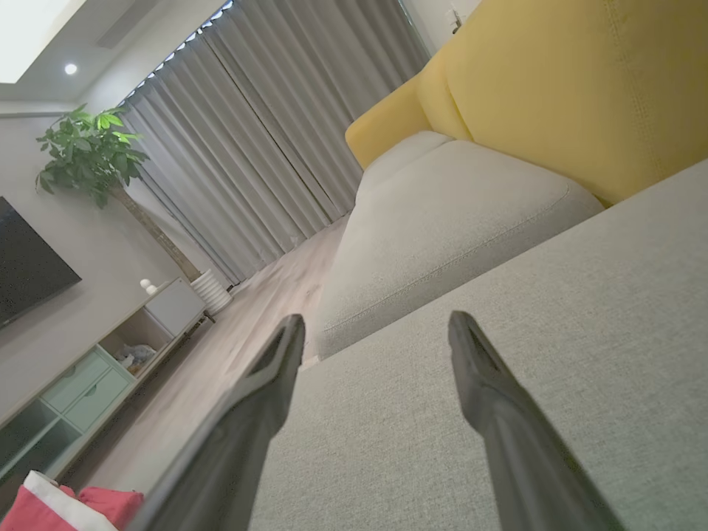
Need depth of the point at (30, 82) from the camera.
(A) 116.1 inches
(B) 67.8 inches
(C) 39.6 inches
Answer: A
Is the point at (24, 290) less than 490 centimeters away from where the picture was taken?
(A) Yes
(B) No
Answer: A
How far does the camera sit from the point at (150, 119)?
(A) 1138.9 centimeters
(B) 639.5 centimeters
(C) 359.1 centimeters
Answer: C
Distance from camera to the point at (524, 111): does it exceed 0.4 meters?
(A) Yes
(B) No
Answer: A
